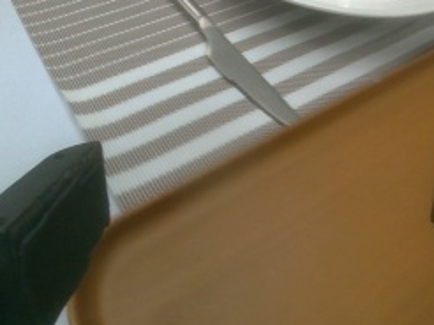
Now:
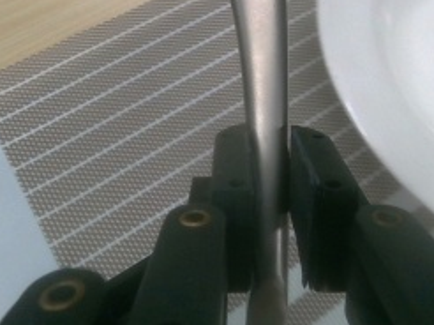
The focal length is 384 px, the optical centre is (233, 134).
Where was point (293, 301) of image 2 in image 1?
[180, 62]
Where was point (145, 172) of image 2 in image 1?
[96, 9]
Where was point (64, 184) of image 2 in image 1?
[45, 13]
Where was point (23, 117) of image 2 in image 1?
out of view
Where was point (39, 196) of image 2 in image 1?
[28, 17]
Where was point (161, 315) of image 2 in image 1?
on the gripper
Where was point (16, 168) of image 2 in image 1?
[17, 6]
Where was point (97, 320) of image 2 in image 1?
on the gripper
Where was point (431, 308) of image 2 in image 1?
on the gripper
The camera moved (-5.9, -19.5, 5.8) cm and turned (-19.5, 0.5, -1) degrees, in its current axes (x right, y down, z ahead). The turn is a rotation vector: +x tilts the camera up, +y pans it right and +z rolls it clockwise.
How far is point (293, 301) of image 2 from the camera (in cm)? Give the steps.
Match in image 1: (180, 62)
Lens distortion: small
Corrected for the turn = (180, 62) rotated by (19.5, -0.5, 1) degrees = (172, -90)
Disparity in y = -90 − 301 = -391 px
Pixels from centre = -90 − 134 = -224 px
Depth = (focal length × move down − pixels from centre × move ahead) ÷ disparity = (384 × (-19.5) − (-224) × 5.8) ÷ (-391) = (-7488 − (-1299.2)) ÷ (-391) = -6188.8 ÷ (-391) = 15.8 cm
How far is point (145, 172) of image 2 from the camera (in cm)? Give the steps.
Match in image 1: (96, 9)
Lens distortion: small
Corrected for the turn = (96, 9) rotated by (19.5, -0.5, 1) degrees = (68, -165)
Disparity in y = -165 − 172 = -337 px
Pixels from centre = -165 − 134 = -299 px
Depth = (focal length × move down − pixels from centre × move ahead) ÷ disparity = (384 × (-19.5) − (-299) × 5.8) ÷ (-337) = (-7488 − (-1734.2)) ÷ (-337) = -5753.8 ÷ (-337) = 17.1 cm
